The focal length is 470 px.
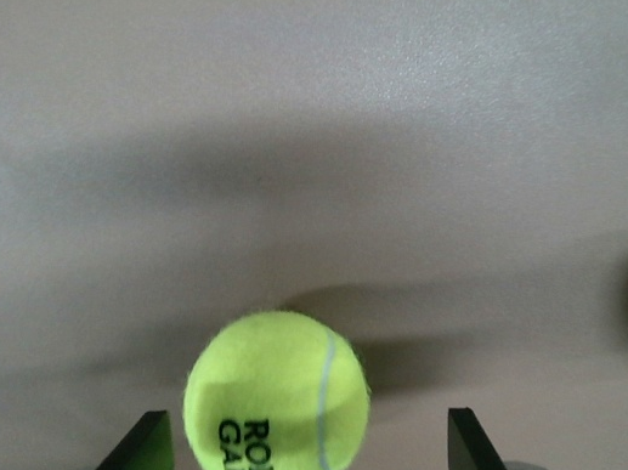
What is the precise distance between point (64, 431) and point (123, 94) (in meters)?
0.158

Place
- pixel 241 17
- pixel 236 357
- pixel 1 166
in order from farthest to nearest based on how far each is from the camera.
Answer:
pixel 1 166 > pixel 241 17 > pixel 236 357

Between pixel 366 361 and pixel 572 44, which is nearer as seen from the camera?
pixel 572 44

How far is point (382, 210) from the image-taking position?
188mm

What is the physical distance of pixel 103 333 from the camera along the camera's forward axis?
21.1 centimetres

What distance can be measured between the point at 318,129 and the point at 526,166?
8.2 centimetres

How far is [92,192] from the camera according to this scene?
0.646 ft

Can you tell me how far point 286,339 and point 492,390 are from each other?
0.103 metres

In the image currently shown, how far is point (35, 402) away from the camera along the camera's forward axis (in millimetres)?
222

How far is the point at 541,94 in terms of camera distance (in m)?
0.173

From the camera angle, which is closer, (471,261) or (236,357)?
(236,357)

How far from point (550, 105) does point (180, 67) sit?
141mm

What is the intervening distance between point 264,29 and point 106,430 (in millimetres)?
191

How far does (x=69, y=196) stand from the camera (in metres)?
0.198

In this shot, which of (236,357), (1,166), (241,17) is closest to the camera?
(236,357)

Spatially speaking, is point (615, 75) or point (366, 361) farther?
point (366, 361)

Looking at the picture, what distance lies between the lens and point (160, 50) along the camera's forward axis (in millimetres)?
182

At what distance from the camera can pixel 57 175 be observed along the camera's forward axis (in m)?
0.197

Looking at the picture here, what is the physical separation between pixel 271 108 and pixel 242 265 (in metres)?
0.064

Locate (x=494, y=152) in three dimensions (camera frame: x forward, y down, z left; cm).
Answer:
(17.9, -3.2, -7.0)

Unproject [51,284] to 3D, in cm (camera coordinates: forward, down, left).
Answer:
(20.8, 2.2, 11.3)

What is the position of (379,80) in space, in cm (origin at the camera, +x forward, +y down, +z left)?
(17.7, -5.8, -2.5)

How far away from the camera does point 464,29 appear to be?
17.0 cm
